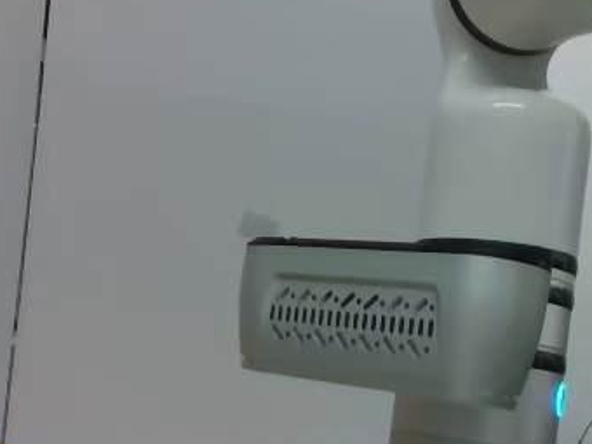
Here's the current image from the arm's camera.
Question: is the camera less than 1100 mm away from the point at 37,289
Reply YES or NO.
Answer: YES

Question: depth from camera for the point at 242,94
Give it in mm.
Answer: Somewhere near 849 mm.

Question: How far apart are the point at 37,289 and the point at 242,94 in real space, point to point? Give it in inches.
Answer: Estimated: 9.3 in.

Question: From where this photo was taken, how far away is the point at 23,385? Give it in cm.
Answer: Roughly 87.3 cm.

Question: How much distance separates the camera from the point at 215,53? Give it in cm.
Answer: 85.5 cm.

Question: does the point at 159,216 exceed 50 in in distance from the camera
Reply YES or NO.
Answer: NO

